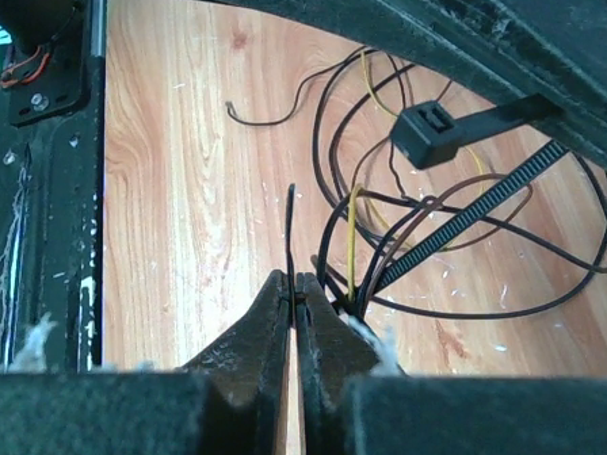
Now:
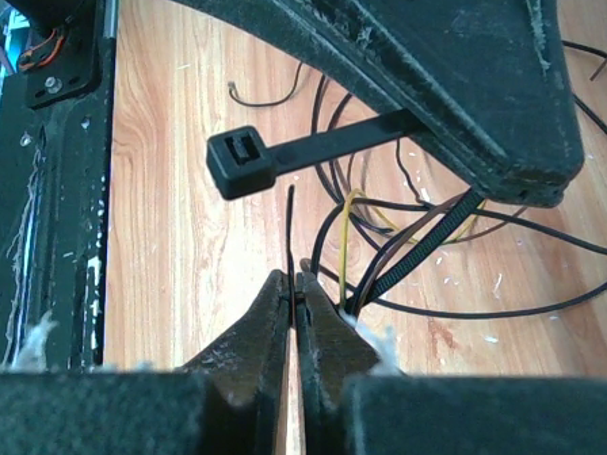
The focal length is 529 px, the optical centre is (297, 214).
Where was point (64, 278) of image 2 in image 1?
[55, 299]
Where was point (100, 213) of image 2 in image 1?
[93, 232]
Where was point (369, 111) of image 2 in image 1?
[369, 131]
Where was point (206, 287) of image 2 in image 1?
[210, 305]
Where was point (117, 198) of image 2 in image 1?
[111, 216]
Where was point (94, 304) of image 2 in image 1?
[89, 325]
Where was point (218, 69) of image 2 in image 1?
[214, 89]
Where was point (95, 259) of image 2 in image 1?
[89, 279]
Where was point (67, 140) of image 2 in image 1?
[54, 158]
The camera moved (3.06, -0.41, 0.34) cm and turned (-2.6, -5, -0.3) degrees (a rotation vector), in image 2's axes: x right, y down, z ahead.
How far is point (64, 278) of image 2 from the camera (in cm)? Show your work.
In image 1: (55, 299)
Lens distortion: small
Without the rotation = (55, 299) rotated by (2.6, 5, 0.3) degrees = (110, 271)
Disparity in x = 110 - 64 = 46 px
Pixels from centre = 110 - 297 = -187 px
Depth = (focal length · move right - pixels from centre · move ahead) / disparity = (529 · 3.06 - (-187) · 0.34) / 46 = (1618.74 - (-63.58)) / 46 = 1682.32 / 46 = 36.6 cm
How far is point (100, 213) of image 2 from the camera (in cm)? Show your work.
In image 1: (93, 232)
Lens distortion: small
Without the rotation = (93, 232) rotated by (2.6, 5, 0.3) degrees = (144, 207)
Disparity in x = 144 - 100 = 44 px
Pixels from centre = 144 - 297 = -153 px
Depth = (focal length · move right - pixels from centre · move ahead) / disparity = (529 · 3.06 - (-153) · 0.34) / 44 = (1618.74 - (-52.02)) / 44 = 1670.76 / 44 = 38.0 cm
